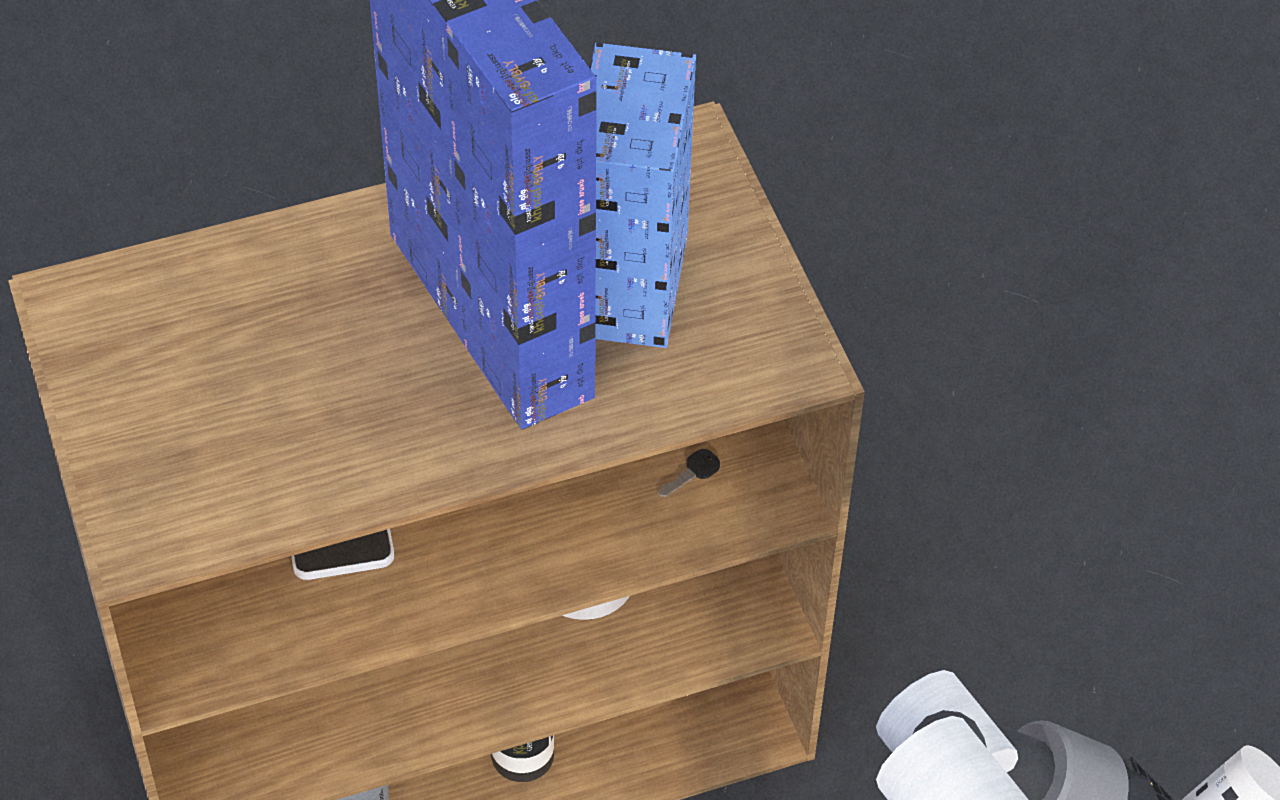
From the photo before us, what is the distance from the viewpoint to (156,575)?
1657mm

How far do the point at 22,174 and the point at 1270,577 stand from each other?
1.174 m

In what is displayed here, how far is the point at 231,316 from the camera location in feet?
5.840

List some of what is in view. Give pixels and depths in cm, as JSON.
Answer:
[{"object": "key", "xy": [695, 469], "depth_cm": 190.1}]

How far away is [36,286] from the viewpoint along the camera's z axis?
1.793 meters

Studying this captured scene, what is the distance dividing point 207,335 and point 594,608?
1.295ft

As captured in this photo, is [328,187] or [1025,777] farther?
[328,187]

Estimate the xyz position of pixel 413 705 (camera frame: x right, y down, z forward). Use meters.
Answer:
(-0.165, 0.222, 1.968)

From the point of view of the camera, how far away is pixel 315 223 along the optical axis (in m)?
1.830

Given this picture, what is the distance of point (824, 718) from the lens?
215.6 centimetres

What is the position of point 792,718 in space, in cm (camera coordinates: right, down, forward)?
(12.1, 25.2, 214.2)

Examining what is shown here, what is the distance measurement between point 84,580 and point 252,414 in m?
0.552

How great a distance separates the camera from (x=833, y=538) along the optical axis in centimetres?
189.0

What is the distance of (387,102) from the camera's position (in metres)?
1.702

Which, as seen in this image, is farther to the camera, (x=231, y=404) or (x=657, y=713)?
(x=657, y=713)

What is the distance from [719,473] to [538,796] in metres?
0.352

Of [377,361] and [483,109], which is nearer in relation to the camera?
[483,109]

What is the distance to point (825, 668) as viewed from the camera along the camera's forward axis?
79.67 inches
